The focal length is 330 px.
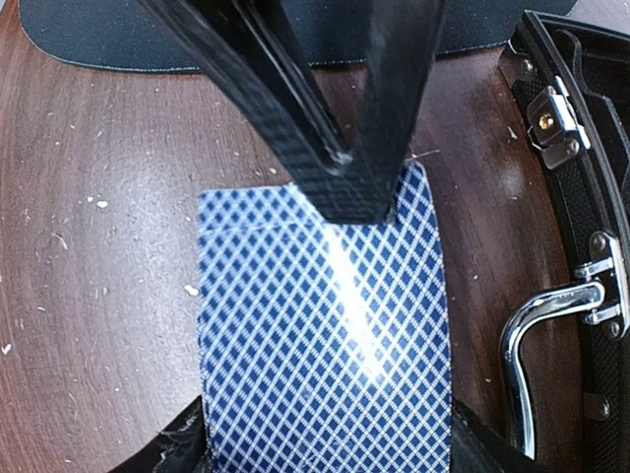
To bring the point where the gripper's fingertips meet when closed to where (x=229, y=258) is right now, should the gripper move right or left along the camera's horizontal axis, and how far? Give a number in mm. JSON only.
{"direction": "left", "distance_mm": 24}

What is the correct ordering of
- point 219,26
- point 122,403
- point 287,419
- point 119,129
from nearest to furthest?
point 219,26 → point 287,419 → point 122,403 → point 119,129

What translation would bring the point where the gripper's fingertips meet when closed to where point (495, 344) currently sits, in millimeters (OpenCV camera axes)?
(58, -17, 6)

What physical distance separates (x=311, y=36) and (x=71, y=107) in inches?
4.48

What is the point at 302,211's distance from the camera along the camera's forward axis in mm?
83

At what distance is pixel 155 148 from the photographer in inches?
4.43

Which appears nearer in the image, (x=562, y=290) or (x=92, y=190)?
(x=562, y=290)

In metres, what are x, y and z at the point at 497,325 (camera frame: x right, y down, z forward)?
(0.060, 0.031, 0.100)

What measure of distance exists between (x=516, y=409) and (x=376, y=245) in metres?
0.074

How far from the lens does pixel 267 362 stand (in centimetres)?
7.5

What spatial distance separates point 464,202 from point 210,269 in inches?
3.31

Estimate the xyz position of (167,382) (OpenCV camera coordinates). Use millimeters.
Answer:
(-51, 50, 96)

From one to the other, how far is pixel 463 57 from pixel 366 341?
12.1 centimetres

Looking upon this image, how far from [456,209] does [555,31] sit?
0.081m

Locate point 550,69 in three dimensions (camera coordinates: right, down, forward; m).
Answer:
(0.080, -0.057, 0.087)

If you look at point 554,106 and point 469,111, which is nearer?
point 554,106

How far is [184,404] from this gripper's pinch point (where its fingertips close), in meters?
0.047

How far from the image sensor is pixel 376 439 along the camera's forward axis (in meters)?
0.072

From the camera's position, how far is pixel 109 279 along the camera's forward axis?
0.338ft

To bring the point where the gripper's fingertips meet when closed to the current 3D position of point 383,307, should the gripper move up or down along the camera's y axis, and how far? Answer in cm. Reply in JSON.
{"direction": "up", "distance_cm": 3.7}

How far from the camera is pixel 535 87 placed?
0.099 m

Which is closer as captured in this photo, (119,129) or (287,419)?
(287,419)

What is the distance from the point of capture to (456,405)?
0.079 m

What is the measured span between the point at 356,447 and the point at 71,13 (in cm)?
24.8

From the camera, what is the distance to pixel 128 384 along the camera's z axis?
3.77 inches

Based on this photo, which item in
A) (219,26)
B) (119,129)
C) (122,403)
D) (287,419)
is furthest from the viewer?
(119,129)

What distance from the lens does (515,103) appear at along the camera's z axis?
116mm
